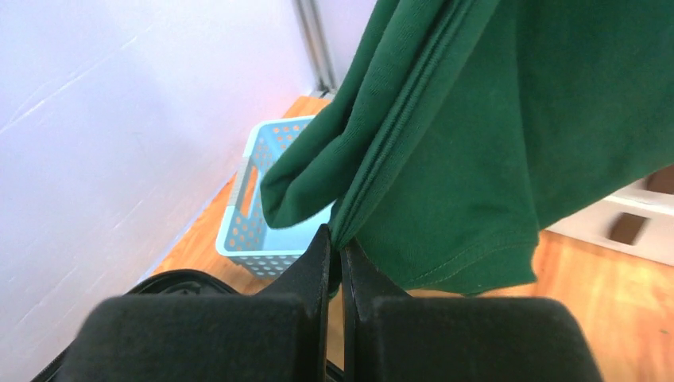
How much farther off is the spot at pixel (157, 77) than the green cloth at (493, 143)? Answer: That's about 24.8 cm.
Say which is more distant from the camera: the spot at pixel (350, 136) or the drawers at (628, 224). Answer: The drawers at (628, 224) lies farther out.
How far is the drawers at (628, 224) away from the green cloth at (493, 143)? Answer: About 26.9 cm.
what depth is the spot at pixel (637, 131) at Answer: The camera is 17.2 cm from the spot at pixel (637, 131).
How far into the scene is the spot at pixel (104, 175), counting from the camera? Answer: Estimated at 38.6 cm.
